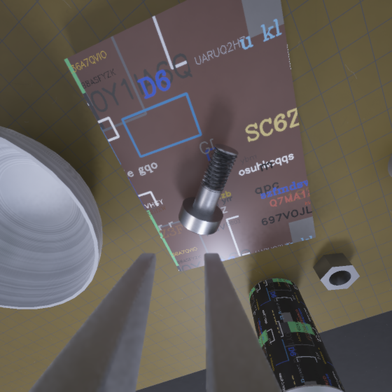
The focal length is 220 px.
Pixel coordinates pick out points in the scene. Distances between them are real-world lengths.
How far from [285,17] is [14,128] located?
0.824 feet

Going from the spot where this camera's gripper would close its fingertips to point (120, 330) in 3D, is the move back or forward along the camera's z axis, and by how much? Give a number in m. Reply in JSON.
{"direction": "back", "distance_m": 0.043}

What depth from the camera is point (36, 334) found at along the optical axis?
36.4 cm

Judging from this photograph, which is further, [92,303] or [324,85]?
[92,303]

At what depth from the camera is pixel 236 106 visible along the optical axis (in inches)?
6.92

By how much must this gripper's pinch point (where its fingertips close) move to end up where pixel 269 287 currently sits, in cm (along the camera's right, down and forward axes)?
(9.9, 8.5, 17.4)

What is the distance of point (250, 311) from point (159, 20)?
13.85 inches

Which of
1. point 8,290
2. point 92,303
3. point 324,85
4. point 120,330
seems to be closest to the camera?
point 120,330

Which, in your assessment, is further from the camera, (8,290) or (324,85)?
(8,290)

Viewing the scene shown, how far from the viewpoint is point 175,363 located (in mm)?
397

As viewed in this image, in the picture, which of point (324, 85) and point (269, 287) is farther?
point (269, 287)

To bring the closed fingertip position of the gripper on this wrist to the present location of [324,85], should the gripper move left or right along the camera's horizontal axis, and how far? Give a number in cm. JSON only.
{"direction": "right", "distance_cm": 11.5}

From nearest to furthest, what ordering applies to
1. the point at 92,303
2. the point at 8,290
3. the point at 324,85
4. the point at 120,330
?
the point at 120,330 → the point at 324,85 → the point at 8,290 → the point at 92,303

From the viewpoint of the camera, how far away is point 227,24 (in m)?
0.152

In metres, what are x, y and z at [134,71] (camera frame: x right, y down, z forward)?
(-0.046, -0.093, 0.166)

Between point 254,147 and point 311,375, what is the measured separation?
0.663 feet

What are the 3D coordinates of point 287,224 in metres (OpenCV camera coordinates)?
(0.093, 0.029, 0.227)

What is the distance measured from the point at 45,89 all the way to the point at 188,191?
0.152 meters

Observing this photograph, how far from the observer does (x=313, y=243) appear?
0.870 ft

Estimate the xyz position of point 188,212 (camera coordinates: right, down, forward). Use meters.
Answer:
(-0.006, 0.014, 0.185)

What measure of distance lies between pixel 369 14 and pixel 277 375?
12.04 inches

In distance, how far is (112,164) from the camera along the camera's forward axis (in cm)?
22.4

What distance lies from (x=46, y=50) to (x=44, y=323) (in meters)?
0.378

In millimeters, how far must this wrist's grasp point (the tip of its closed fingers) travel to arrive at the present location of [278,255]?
209

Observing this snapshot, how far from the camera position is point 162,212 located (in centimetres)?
22.4

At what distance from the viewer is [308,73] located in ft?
0.602

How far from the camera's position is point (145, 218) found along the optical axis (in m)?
0.254
